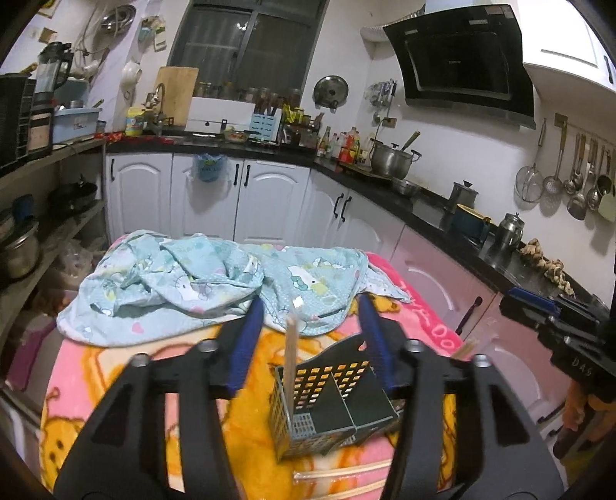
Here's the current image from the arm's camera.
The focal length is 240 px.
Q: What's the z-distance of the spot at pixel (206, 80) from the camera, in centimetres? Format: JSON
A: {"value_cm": 139.6}
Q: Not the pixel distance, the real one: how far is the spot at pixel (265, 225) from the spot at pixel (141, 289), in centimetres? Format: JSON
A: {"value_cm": 116.8}
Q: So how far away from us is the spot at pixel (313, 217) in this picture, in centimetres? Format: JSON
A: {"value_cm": 138.3}
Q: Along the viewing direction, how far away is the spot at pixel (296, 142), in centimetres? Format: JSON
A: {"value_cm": 169.5}
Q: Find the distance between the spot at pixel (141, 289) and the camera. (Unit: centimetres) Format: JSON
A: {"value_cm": 33.6}
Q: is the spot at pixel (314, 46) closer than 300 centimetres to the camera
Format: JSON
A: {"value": true}
